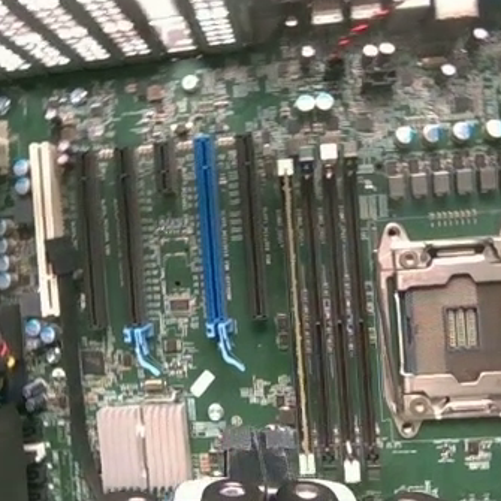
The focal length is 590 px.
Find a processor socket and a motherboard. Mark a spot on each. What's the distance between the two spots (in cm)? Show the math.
Processor socket: at (459, 299), depth: about 27.7 cm
Motherboard: at (370, 244), depth: about 28.4 cm
Gap across the image: about 4.8 cm
Depth gap = 28.4 - 27.7 = 0.7 cm
Distance = sqrt(gap across the image^2 + depth gap^2) = sqrt(4.8^2 + 0.7^2) = 4.9 cm
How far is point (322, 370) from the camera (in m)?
0.28
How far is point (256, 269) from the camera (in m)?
0.28
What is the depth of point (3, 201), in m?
0.31
